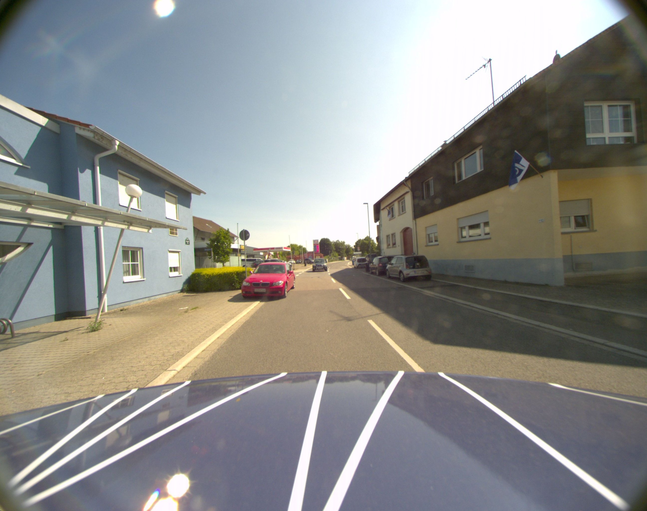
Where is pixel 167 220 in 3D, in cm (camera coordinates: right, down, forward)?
(-744, -178, 1073)

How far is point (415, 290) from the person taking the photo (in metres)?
10.5

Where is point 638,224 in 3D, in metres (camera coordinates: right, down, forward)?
(12.78, -1.34, 9.27)

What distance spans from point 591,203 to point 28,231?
19188 mm

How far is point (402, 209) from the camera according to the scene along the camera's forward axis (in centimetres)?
2055

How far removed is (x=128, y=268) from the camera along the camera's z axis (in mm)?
8462

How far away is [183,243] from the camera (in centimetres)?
1194

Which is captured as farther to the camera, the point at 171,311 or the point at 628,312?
the point at 171,311

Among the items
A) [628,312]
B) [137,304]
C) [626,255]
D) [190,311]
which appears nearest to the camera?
[628,312]

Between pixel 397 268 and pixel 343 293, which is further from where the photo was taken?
pixel 397 268

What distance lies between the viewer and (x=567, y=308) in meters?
5.97

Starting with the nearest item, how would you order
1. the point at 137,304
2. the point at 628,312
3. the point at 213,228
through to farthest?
the point at 628,312 → the point at 137,304 → the point at 213,228

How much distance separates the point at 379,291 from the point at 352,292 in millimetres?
1372

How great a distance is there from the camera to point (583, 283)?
8988 mm

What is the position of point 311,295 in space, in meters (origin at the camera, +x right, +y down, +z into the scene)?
(-0.62, 1.71, 10.48)

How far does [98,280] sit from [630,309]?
1462 centimetres

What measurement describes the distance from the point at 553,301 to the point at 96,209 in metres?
14.2

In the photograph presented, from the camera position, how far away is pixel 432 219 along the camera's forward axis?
15.3m

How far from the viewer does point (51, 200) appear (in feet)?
21.3

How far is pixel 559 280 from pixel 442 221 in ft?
23.2

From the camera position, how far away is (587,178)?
863cm

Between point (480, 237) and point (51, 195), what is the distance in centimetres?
1669

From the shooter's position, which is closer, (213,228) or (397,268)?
(397,268)
